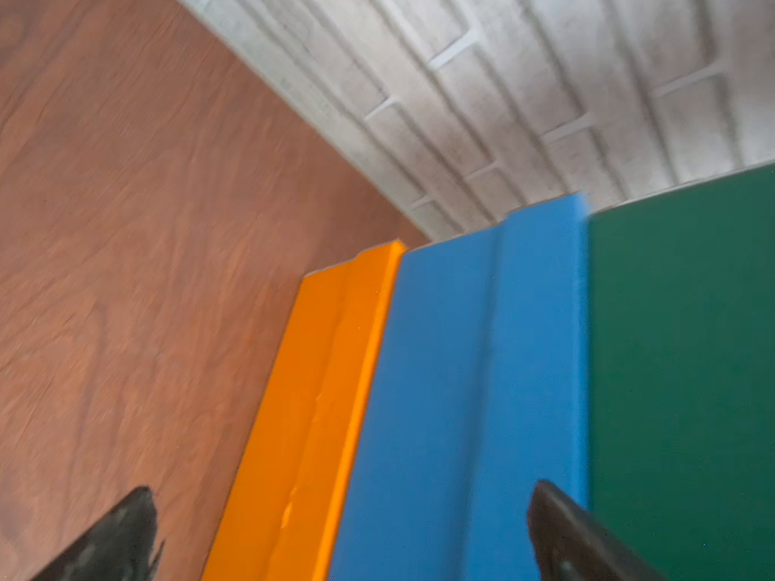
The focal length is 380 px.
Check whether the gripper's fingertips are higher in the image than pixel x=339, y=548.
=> yes
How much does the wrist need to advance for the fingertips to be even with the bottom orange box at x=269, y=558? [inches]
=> 2.7 inches
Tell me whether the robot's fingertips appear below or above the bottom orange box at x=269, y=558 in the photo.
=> above
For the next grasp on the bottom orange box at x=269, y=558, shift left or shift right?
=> left
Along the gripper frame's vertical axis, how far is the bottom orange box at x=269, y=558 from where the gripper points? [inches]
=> 5.9 inches down
